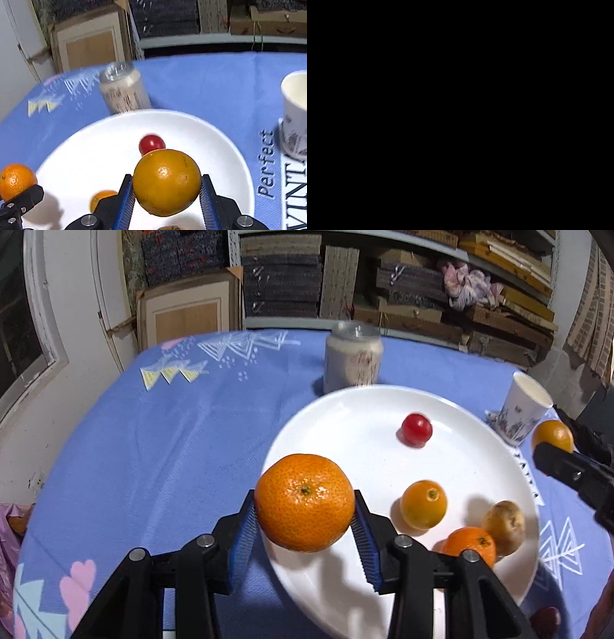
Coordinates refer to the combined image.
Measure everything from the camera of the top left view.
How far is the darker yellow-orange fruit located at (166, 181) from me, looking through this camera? 10.1cm.
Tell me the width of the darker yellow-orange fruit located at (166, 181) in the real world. 3.5cm.
